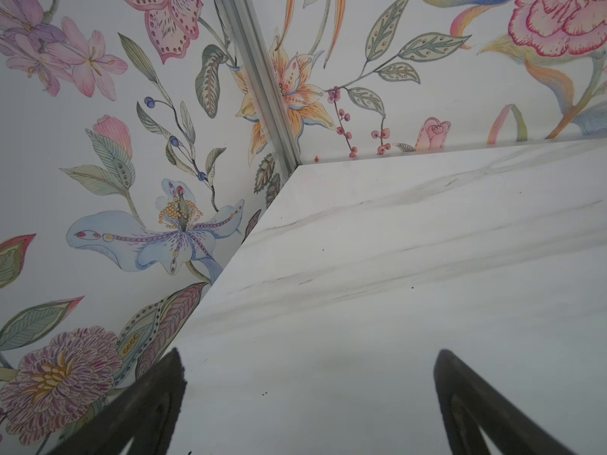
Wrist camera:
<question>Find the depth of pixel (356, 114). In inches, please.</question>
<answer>17.4 in</answer>
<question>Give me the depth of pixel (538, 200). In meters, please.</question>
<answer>0.258 m</answer>
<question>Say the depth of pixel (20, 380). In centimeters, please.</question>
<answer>22.4 cm</answer>
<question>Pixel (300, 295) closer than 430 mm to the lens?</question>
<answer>Yes</answer>
